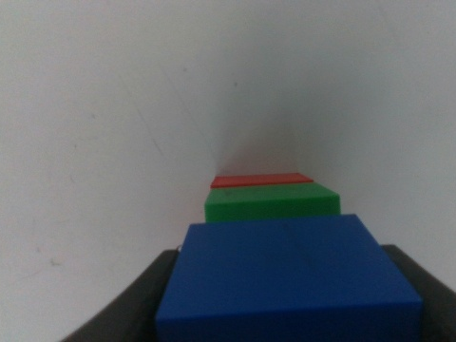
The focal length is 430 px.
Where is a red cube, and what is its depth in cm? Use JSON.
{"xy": [261, 179], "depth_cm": 23.9}
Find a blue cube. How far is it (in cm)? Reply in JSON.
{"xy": [290, 279], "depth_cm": 12.4}
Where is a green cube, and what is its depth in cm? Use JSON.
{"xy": [272, 201], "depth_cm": 16.0}
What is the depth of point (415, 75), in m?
0.257
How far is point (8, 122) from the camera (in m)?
0.244
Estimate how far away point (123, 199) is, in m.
0.251
